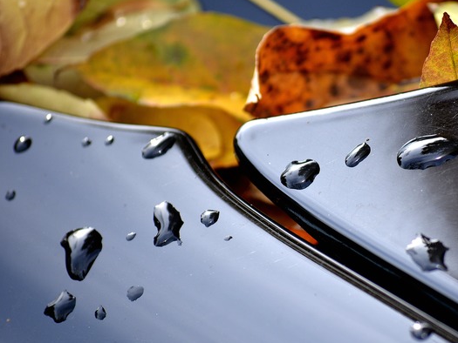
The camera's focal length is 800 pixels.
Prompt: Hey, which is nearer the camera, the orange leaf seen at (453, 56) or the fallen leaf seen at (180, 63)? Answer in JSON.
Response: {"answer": "orange leaf"}

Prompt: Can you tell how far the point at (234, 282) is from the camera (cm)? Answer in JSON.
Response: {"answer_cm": 9}

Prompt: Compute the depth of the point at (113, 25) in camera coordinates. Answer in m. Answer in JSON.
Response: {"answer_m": 0.16}

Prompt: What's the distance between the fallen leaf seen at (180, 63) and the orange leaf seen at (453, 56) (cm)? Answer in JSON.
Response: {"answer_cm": 6}

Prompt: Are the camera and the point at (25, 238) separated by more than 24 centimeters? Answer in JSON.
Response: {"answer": false}

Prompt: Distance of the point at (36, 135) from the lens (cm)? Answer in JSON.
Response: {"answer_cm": 11}

